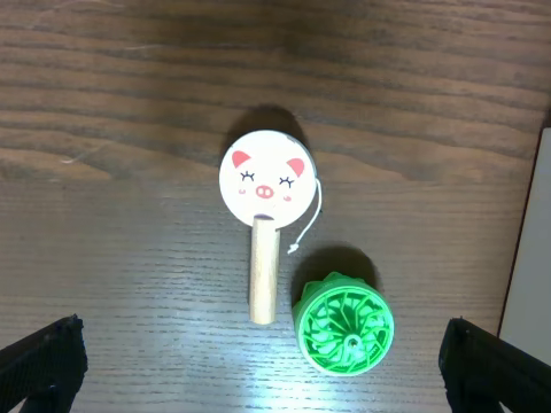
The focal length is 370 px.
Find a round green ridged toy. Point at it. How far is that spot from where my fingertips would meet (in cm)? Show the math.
Where the fingertips would meet: at (253, 339), depth ≈ 9.5 cm
Round green ridged toy: at (343, 327), depth ≈ 19.1 cm
Forward = object depth − fingertip depth = 19.1 − 9.5 = 9.6 cm
Right of the fingertips ≈ 4.5 cm
Down from the fingertips ≈ 2.8 cm
Total distance = √(forward² + right² + down²) = √(9.6² + 4.5² + 2.8²) = 11.0 cm
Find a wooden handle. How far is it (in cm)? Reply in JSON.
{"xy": [260, 223], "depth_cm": 19.1}
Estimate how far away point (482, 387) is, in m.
0.077
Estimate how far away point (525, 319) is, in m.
0.200
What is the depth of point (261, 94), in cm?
20.0
